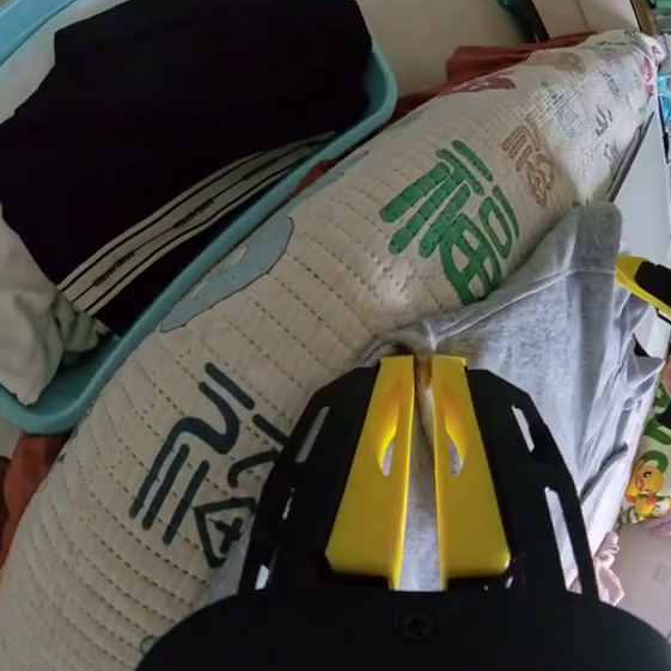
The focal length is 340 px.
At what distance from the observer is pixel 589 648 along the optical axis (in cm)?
2.7

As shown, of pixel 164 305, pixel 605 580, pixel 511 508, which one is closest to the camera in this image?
pixel 511 508

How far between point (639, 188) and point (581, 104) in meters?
0.271

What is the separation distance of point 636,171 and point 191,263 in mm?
711

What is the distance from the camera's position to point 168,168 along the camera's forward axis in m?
0.281

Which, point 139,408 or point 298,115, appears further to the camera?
point 298,115

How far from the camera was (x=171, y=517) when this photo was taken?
125 millimetres

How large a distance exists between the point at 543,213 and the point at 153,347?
302 mm

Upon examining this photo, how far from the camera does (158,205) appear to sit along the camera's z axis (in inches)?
11.69

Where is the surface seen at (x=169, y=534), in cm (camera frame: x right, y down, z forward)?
(-7.6, 8.0, 12.3)

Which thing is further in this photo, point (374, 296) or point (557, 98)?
point (557, 98)

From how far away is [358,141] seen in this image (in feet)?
1.203

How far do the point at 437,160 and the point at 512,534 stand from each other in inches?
8.39

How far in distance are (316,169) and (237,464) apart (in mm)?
308

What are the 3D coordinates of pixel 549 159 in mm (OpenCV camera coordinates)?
(191, -175, 253)

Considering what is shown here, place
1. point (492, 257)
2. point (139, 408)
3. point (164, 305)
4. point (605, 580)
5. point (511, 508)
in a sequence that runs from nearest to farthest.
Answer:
1. point (511, 508)
2. point (139, 408)
3. point (492, 257)
4. point (164, 305)
5. point (605, 580)

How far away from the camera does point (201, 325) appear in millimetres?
152

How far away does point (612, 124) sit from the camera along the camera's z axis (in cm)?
35.4

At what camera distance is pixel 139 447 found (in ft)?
0.427

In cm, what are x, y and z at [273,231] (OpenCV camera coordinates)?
(-3.5, -5.6, 18.0)

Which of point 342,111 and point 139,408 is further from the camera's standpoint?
point 342,111

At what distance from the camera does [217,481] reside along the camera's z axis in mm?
132

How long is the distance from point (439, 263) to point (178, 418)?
0.503ft
